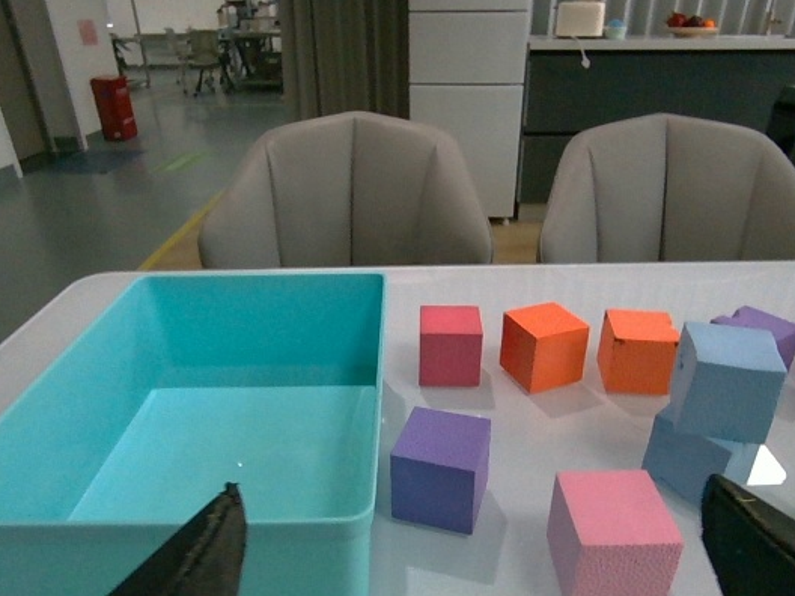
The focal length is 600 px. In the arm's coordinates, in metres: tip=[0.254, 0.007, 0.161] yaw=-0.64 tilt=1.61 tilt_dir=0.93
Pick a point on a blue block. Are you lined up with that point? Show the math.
Blue block: pixel (681, 462)
Spot straight below the gripper: below the picture
Gap right in the picture ≈ 0.207 m
Gap up in the picture ≈ 0.271 m
Picture right, in the arm's axes = (cos(yaw), sin(yaw)) = (cos(-0.64), sin(-0.64)) = (0.802, -0.597)
Picture up, in the arm's axes = (-sin(yaw), cos(yaw)) = (0.597, 0.802)
Move = gap right × picture right + gap up × picture up = 0.207 × (0.802, -0.597) + 0.271 × (0.597, 0.802) = (0.328, 0.094) m
Goal = tip + move = (0.254, 0.007) + (0.328, 0.094) = (0.582, 0.101) m
Distance to move = √(0.328² + 0.094²) = 0.341 m
Lined up (within 0.02 m)? 0.341 ≥ 0.02, so no
